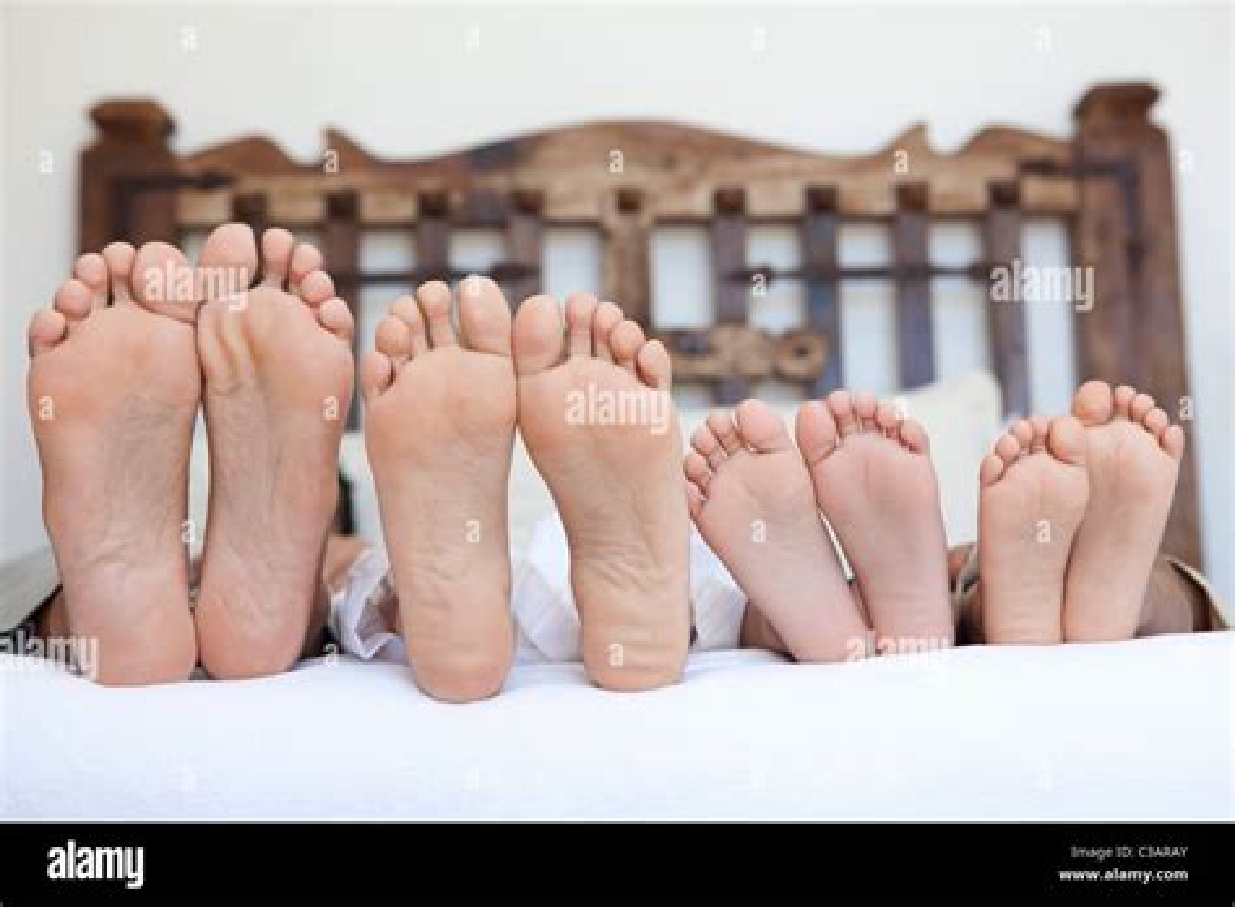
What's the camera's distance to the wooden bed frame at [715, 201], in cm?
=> 305.8 centimetres
